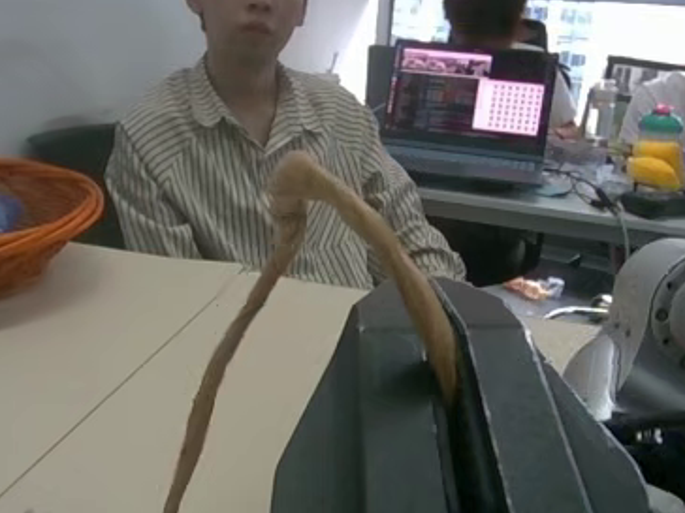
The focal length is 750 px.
**Where along the depth axis is point (582, 455), counting from the camera (centimeters)? Roughly is fine.**
6

**Let me know whether point (307, 128) is farther from the camera than 56 centimetres. True or false?**
true

**What is the depth value of point (492, 79) (centimeters)? Roughly is fine.**
133

**How much farther from the camera is point (228, 136) than point (294, 183) (centimeters)? Roughly is fine.**
88

**How far away does point (260, 14) sit from the point where this was shot (centimeters)? Roughly is fine.**
91

**How far off is point (243, 98) from whoever took this picture (centimeters)? Roughly is fine.**
97

**distance from point (582, 455) to point (260, 14) (centimeters)? Roughly is fine.**
91

